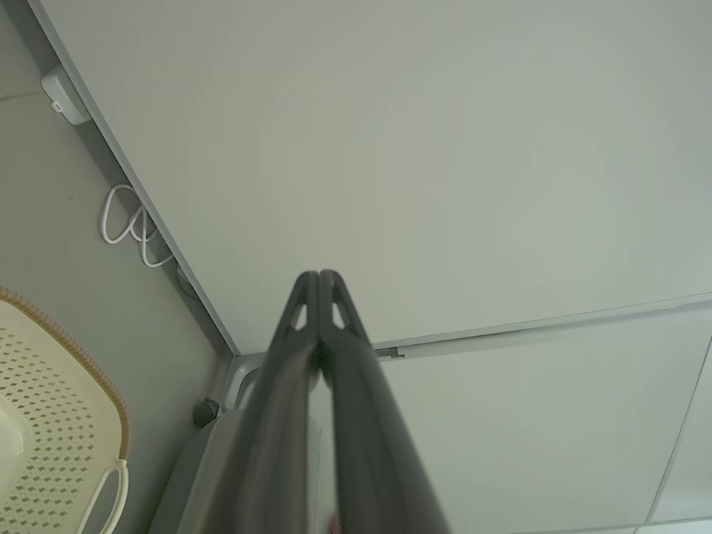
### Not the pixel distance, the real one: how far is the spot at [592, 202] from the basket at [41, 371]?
about 91.9 cm

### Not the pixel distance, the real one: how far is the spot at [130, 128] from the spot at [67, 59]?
about 14.0 cm

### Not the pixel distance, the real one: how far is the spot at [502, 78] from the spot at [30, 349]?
about 75.1 cm

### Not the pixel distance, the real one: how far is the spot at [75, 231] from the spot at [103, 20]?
about 34.9 cm

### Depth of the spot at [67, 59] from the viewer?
about 53.9 cm

